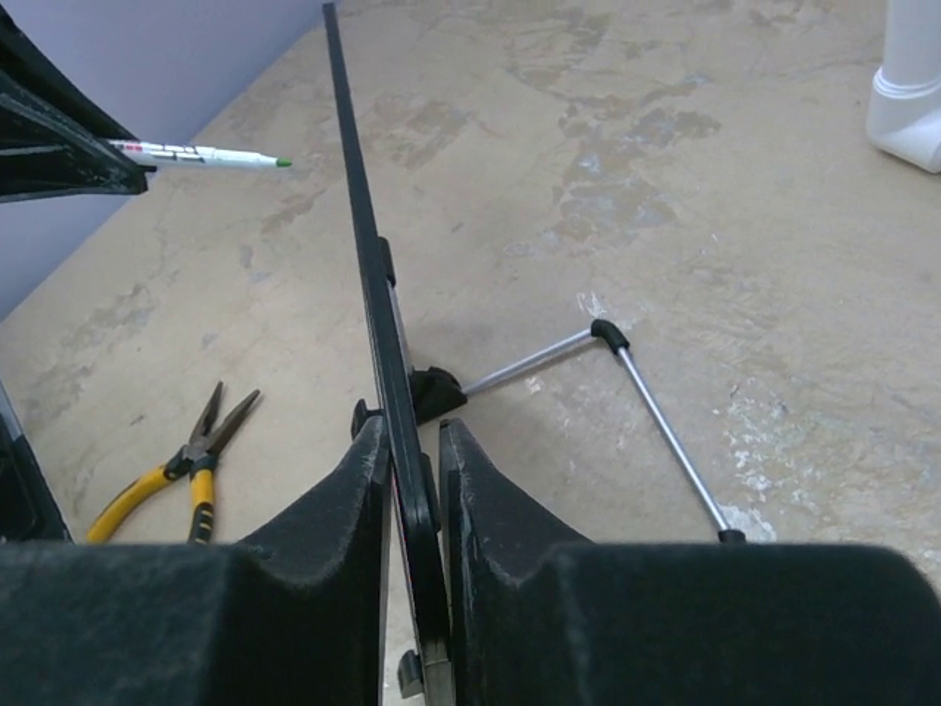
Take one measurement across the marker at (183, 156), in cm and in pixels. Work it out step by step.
Actual size: about 7.7 cm
Endpoints: (123, 152), (290, 164)
Size in pixels = sqrt((290 - 123)^2 + (164 - 152)^2) = 167 px
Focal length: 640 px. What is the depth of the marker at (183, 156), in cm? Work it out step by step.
Distance from the camera = focal length * actual size / size in pixels = 640 * 7.7 / 167 = 29.5 cm
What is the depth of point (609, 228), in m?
0.427
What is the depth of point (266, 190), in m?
0.646
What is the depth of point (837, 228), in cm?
35.5
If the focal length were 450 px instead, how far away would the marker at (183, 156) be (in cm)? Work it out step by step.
Distance from the camera = focal length * actual size / size in pixels = 450 * 7.7 / 167 = 20.7 cm
